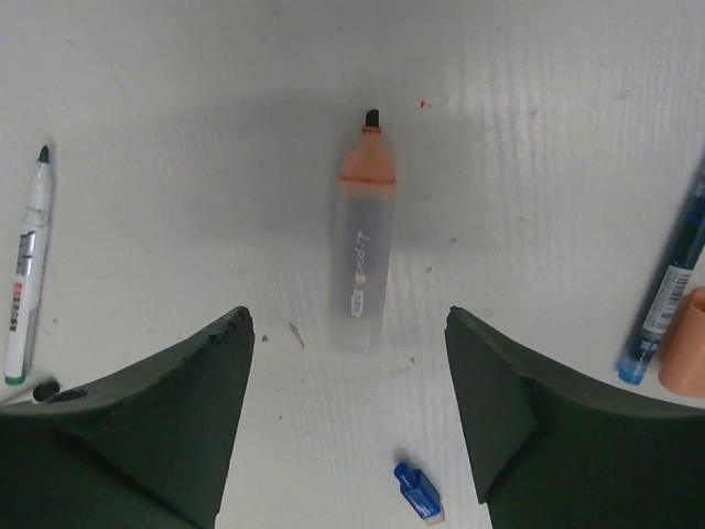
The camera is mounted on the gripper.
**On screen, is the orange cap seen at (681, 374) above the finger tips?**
no

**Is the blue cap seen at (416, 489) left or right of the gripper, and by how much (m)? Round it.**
right 0.03 metres

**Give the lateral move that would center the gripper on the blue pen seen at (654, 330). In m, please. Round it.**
right 0.13 metres

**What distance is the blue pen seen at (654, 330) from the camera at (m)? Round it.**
0.18 metres

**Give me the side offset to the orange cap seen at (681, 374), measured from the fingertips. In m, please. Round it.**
right 0.14 metres

